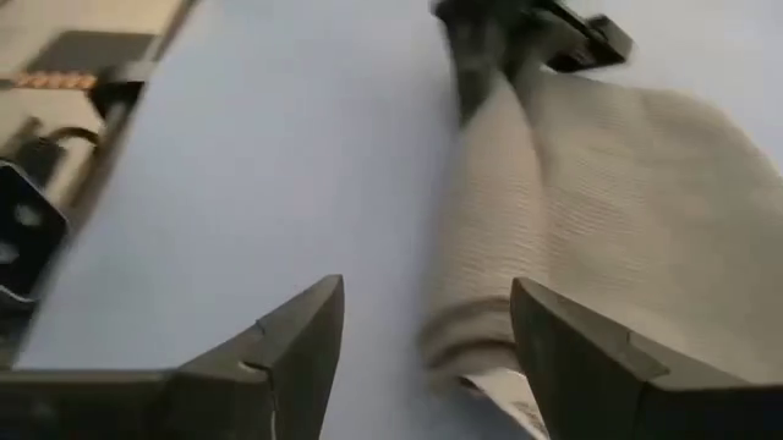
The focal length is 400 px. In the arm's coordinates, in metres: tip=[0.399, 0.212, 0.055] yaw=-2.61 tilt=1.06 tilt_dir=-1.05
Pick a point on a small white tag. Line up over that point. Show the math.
Small white tag: at (502, 394)
Going straight down, the gripper lands at: (417, 369)
Offset right in the picture ≈ 0.028 m
Offset up in the picture ≈ -0.014 m
Picture right, in the arm's axes = (cos(yaw), sin(yaw)) = (cos(-2.61), sin(-2.61)) = (-0.862, -0.507)
Picture up, in the arm's axes = (-sin(yaw), cos(yaw)) = (0.507, -0.862)
Move = offset right × picture right + offset up × picture up = 0.028 × (-0.862, -0.507) + (-0.014) × (0.507, -0.862) = (-0.031, -0.002) m
New position = tip + move = (0.399, 0.212) + (-0.031, -0.002) = (0.368, 0.210) m
Length of the move = √((-0.031)² + (-0.002)²) = 0.031 m
Lined up before the move (within 0.02 m)? 0.031 ≥ 0.02, so no
